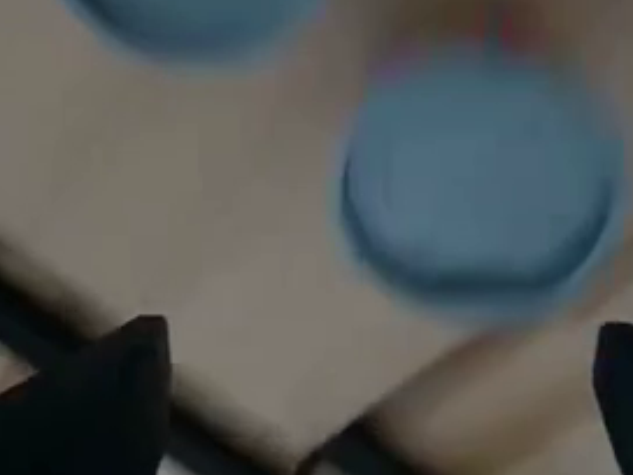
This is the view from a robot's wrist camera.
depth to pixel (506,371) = 0.314 m.
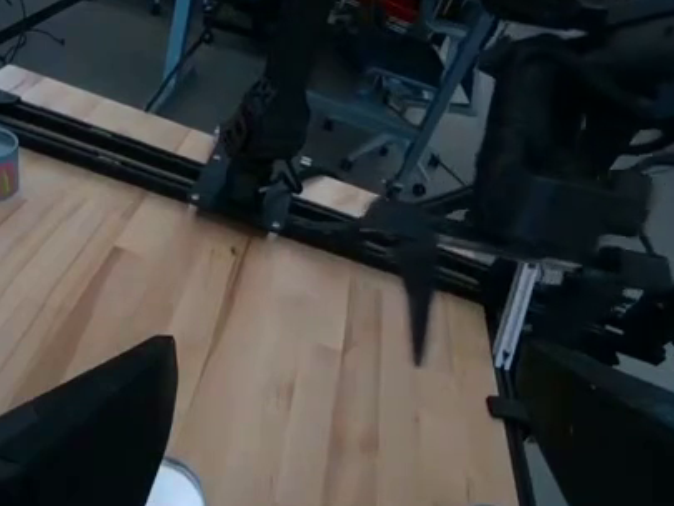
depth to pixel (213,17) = 3.446 m.
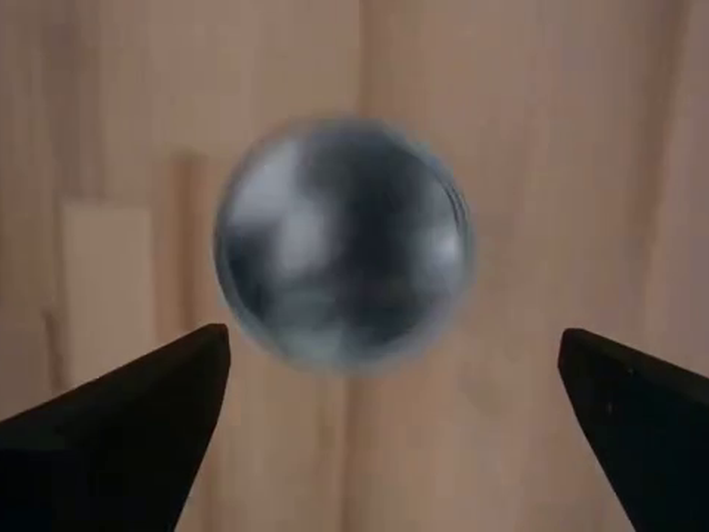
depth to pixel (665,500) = 0.077 m.
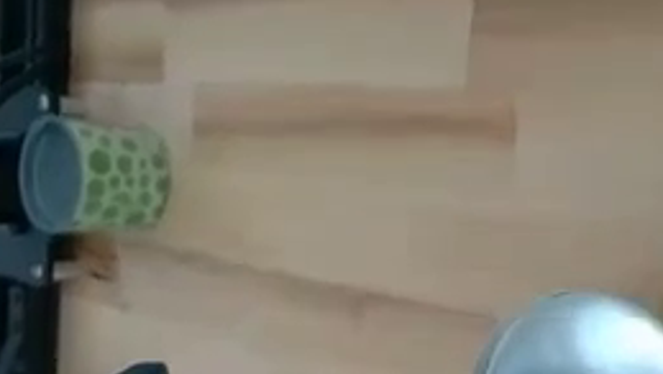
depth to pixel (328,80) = 0.399 m.
